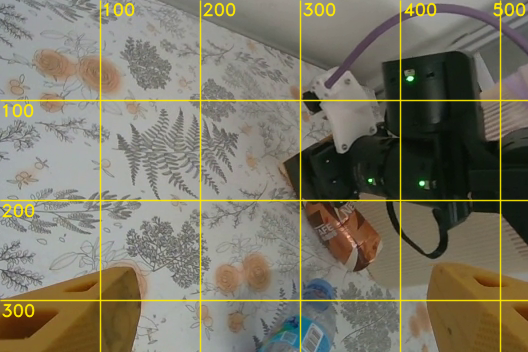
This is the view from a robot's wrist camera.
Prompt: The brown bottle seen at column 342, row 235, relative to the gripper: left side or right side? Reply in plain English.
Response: I'm going with right.

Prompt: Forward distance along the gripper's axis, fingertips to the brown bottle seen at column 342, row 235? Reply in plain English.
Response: I'd say 31.3 cm.

